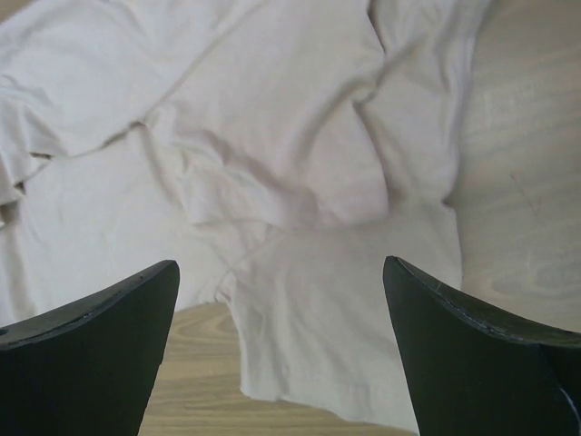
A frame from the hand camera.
i need the depth for the spot at pixel [353, 258]
I need it in inches. Just the number.
Answer:
10.1
depth check: the spot at pixel [282, 318] vs the spot at pixel [454, 372], which is farther
Answer:
spot at pixel [282, 318]
Estimate how far from the lens the spot at pixel [211, 120] is. I need it in inches. Just the number.
Answer:
11.1
